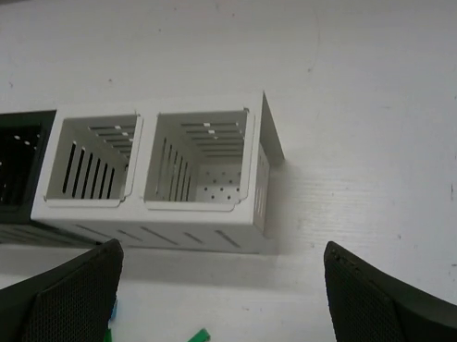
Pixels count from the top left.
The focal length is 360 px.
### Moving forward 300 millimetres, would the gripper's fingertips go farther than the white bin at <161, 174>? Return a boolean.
true

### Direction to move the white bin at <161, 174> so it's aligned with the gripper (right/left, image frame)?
right

